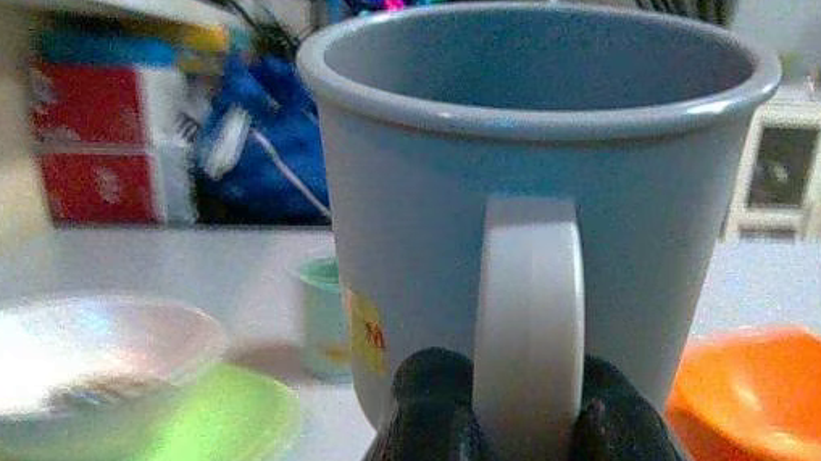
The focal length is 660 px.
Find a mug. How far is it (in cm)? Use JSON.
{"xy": [531, 157], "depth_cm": 8.2}
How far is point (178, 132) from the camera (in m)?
0.93
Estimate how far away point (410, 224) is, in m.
0.10
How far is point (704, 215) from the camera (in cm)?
10.1
